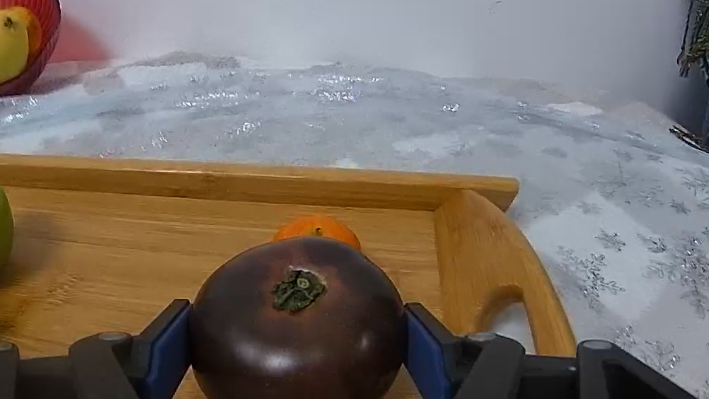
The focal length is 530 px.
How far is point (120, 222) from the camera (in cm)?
26.3
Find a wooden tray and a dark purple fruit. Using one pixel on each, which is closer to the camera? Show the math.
Wooden tray: at (192, 175), depth ≈ 27.4 cm
Dark purple fruit: at (298, 341), depth ≈ 12.0 cm
Depths: 12.0 < 27.4
Closer: dark purple fruit
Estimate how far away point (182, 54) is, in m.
0.582
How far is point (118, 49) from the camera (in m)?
0.618
